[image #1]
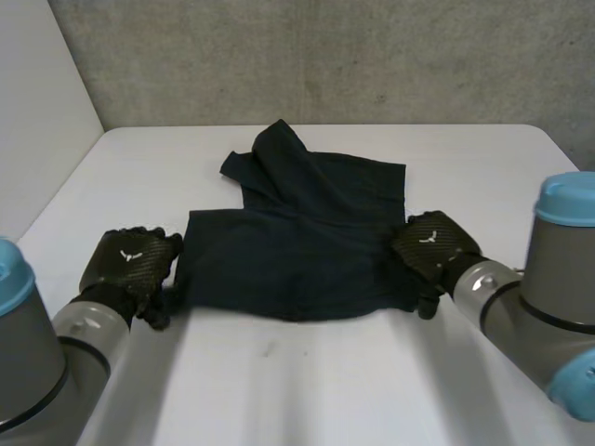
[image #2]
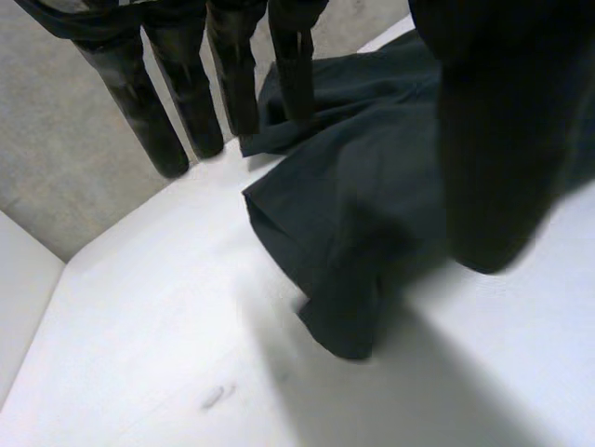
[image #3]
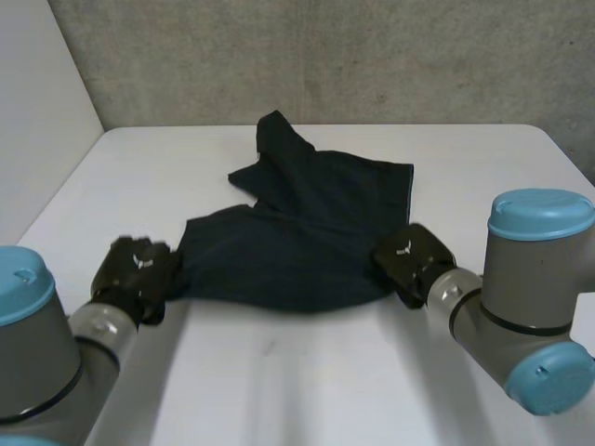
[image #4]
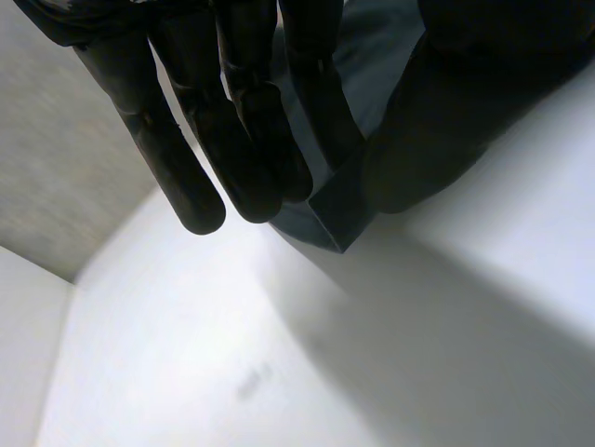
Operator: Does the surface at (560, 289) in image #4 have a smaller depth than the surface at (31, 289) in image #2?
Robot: yes
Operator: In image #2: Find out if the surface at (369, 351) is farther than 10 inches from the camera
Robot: no
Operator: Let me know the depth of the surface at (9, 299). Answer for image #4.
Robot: 21.0 inches
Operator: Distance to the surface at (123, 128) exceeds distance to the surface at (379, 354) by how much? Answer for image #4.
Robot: 18.2 inches
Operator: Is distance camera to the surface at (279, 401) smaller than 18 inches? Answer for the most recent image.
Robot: yes
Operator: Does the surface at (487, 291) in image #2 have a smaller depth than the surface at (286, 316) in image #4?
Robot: yes
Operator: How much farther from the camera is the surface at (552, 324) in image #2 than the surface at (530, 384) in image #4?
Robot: 1.5 inches
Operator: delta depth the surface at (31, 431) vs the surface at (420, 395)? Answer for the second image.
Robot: 5.3 inches
